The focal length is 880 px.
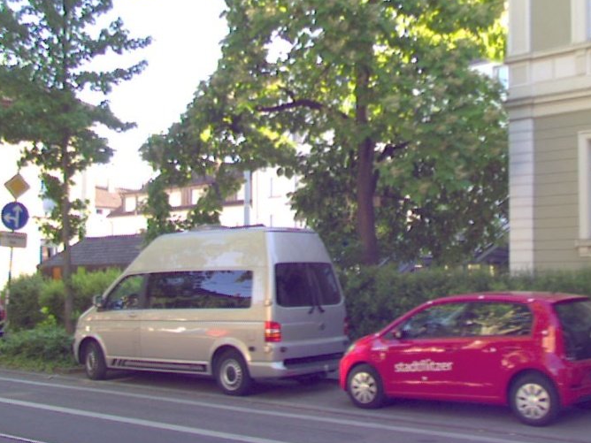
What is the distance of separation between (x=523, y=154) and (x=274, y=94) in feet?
16.8

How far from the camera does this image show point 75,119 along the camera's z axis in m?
17.1

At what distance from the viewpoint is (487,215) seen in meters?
21.6

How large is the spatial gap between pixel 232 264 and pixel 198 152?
8.35 m

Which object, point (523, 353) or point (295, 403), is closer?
point (523, 353)

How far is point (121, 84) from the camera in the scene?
18.2 metres

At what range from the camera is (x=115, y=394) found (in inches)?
494

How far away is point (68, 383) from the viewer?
579 inches

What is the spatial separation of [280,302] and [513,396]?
3.82 metres

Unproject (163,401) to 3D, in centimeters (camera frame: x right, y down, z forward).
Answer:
(-176, 236, 1185)

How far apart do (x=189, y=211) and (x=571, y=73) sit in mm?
9457

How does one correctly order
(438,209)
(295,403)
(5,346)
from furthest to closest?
(438,209) > (5,346) > (295,403)

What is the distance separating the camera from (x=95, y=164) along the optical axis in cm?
1842

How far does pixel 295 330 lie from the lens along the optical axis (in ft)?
40.9

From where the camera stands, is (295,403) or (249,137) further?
(249,137)

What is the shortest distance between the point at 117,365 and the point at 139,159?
7.15 m

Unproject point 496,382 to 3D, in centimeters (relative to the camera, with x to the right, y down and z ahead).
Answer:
(234, 181, 1005)

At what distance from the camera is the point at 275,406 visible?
11.7 meters

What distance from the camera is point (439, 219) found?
2411cm

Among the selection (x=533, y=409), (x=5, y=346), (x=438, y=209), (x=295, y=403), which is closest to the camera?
(x=533, y=409)

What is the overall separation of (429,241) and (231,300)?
12.6 m

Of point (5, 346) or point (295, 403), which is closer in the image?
point (295, 403)

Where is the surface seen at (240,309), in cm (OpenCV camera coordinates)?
(-78, 124, 1264)
